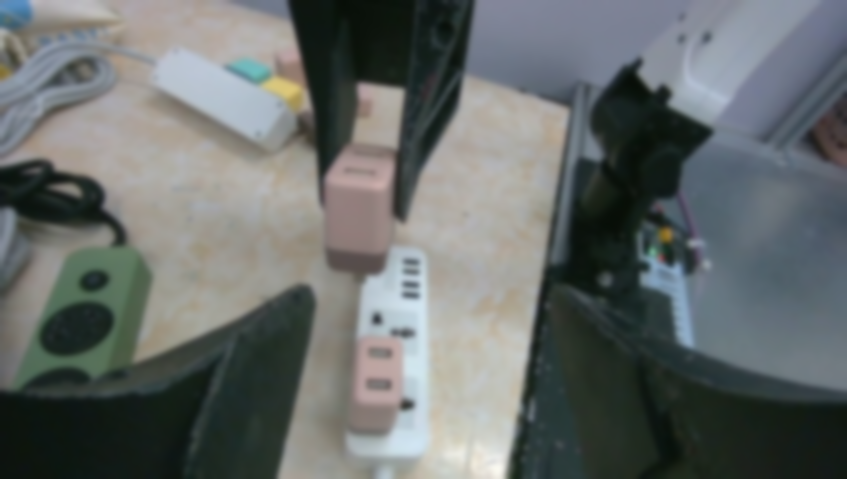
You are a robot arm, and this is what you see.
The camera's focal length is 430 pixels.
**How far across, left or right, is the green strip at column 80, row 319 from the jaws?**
left 8.5 inches

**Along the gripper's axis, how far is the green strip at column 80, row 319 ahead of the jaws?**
about 2.0 inches

